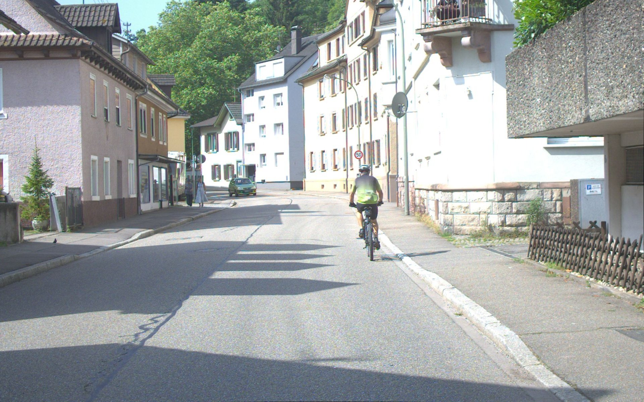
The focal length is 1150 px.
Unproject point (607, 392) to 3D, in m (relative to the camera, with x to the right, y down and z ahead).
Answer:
(2.00, 1.35, 7.97)

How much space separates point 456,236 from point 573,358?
57.7ft

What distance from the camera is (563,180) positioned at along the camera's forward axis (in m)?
25.9

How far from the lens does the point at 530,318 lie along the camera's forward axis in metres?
11.6

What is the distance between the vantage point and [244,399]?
8.06 meters

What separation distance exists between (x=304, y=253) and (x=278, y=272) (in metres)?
4.97

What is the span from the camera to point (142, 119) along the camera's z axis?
47090 millimetres

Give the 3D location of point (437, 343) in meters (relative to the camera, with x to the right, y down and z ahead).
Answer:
(1.09, 1.35, 10.62)

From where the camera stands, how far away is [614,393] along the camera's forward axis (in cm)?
801

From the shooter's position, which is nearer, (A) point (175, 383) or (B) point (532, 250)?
(A) point (175, 383)

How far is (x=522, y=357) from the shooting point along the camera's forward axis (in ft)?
31.5

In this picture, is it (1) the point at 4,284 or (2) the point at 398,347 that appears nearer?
(2) the point at 398,347

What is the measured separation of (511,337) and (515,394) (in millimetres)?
2277

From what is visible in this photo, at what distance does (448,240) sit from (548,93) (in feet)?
35.2

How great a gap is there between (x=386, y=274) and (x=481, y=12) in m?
11.2

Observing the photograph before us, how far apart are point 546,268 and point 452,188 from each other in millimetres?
9964

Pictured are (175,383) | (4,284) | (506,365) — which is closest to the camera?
(175,383)

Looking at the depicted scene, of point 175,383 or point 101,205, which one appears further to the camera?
point 101,205

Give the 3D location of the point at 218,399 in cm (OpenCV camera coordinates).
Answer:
(-71, 141, 803)

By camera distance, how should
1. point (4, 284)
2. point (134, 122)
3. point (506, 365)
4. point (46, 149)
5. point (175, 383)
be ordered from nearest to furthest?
point (175, 383), point (506, 365), point (4, 284), point (46, 149), point (134, 122)

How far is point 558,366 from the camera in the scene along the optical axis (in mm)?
9045

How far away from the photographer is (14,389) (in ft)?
28.4

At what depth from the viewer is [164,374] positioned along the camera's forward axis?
9.10 metres
